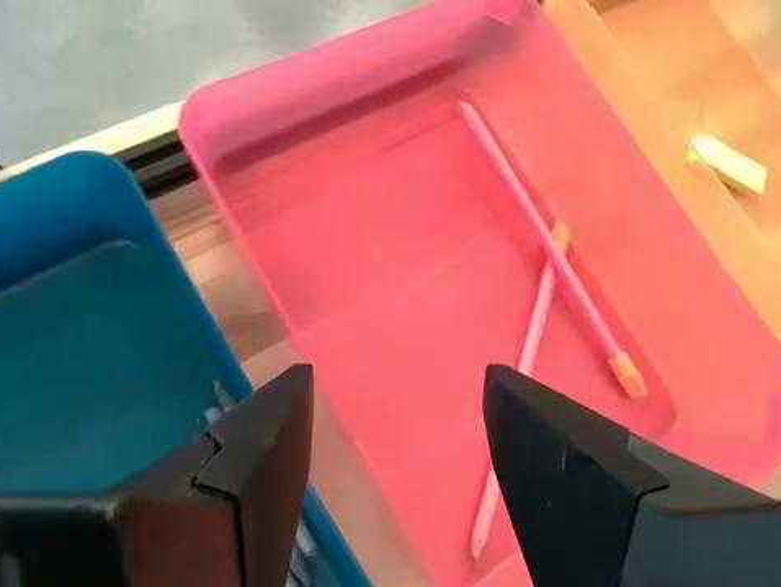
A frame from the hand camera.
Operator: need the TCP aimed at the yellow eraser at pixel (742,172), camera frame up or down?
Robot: It's up.
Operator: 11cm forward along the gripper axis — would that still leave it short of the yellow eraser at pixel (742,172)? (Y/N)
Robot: Y.
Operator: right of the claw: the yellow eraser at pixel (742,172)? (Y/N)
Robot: Y.
